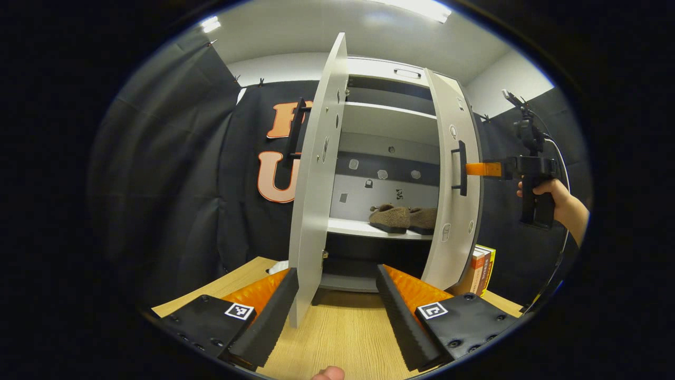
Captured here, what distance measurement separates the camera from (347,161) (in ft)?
2.307

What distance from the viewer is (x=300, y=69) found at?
1.051 m

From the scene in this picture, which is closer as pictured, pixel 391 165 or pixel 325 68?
pixel 325 68

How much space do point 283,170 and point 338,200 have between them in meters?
0.378

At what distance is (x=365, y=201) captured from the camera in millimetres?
707

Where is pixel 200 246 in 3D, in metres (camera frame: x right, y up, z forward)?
(-0.720, -0.325, 0.636)

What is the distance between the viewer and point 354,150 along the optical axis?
0.699 m

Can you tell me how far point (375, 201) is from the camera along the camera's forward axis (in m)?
0.704

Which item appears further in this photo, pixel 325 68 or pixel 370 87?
pixel 370 87

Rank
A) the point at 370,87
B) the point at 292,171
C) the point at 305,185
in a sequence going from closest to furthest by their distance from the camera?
the point at 305,185 → the point at 370,87 → the point at 292,171

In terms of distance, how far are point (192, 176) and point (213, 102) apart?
52.2 centimetres

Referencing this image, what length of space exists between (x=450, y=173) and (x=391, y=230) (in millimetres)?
231

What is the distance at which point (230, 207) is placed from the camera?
33.47 inches

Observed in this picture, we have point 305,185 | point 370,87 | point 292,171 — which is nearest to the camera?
point 305,185

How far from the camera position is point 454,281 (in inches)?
12.63

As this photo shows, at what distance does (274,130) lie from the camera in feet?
3.026

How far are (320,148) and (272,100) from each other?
1072 millimetres

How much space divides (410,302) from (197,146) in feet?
3.366

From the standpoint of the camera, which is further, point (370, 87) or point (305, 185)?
point (370, 87)

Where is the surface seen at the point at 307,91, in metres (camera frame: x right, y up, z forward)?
(-0.203, 0.817, 0.982)

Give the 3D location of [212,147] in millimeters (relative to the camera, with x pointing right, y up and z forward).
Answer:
(-713, 295, 746)

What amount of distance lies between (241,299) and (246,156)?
3.381 ft

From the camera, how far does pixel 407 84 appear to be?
496 mm
